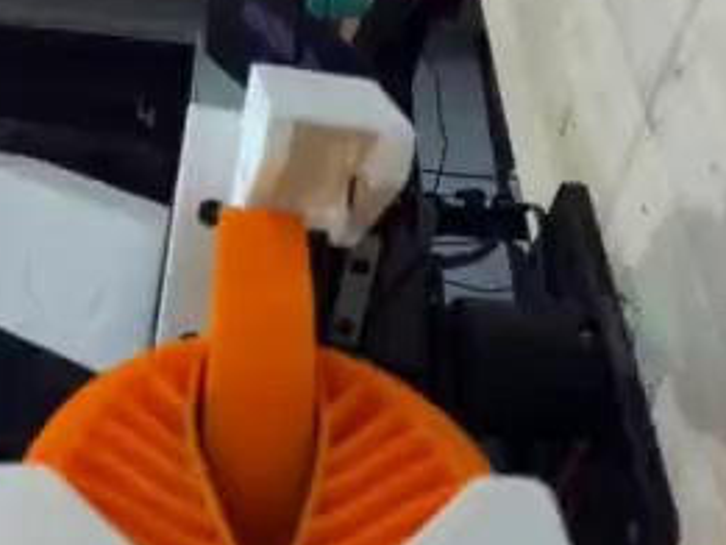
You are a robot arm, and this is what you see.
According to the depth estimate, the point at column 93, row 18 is 376.9 centimeters from the camera.
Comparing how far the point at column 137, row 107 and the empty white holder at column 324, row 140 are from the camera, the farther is the point at column 137, row 107.
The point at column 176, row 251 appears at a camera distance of 28.9 centimeters.
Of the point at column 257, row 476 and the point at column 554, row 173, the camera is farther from the point at column 554, row 173.
